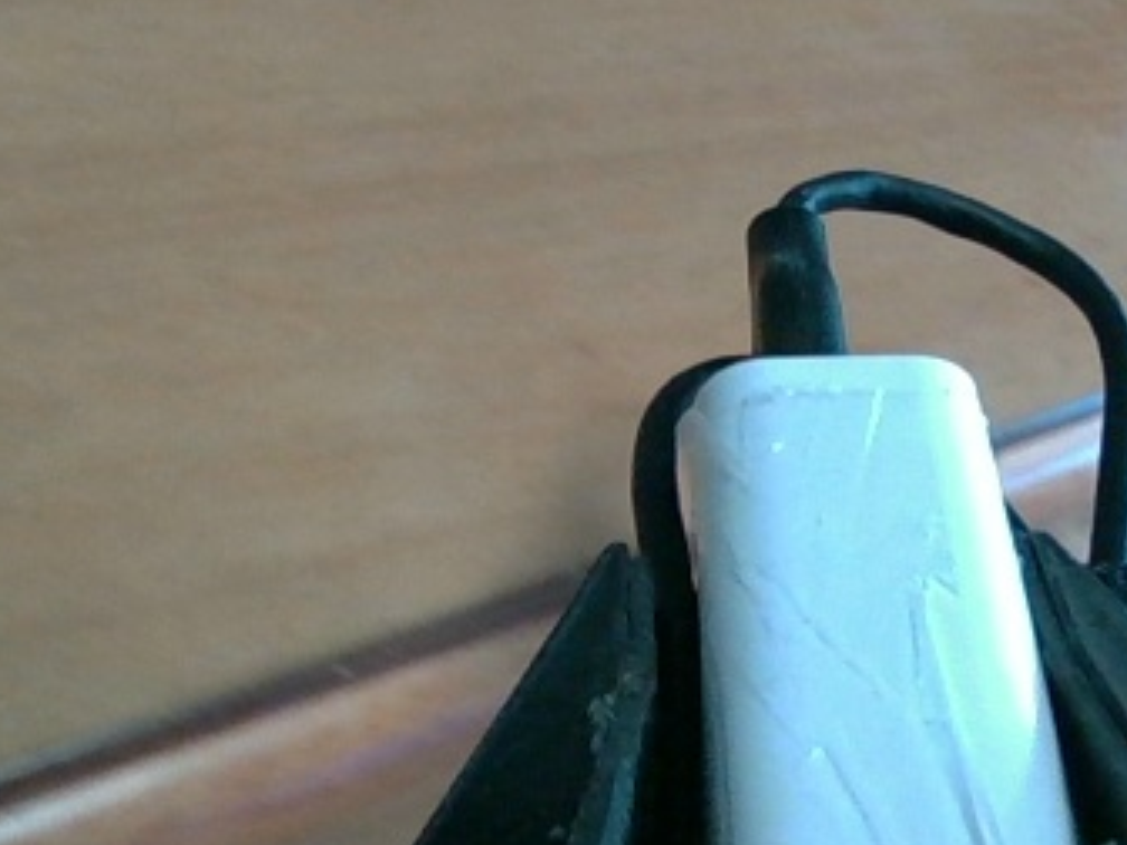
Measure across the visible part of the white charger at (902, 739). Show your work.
True size ≈ 2.0 cm
Edges: (706, 749), (1055, 732)
Size in pixels = sqrt((1055 - 706)^2 + (749 - 732)^2) = 349 px
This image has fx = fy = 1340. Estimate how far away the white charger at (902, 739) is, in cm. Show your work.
Distance from the camera = focal length * true size / size in pixels = 1340 * 2.0 / 349 = 7.7 cm
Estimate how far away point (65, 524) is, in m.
0.165
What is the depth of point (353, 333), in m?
0.206
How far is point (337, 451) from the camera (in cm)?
18.8
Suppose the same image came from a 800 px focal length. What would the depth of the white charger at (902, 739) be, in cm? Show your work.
Distance from the camera = focal length * true size / size in pixels = 800 * 2.0 / 349 = 4.6 cm
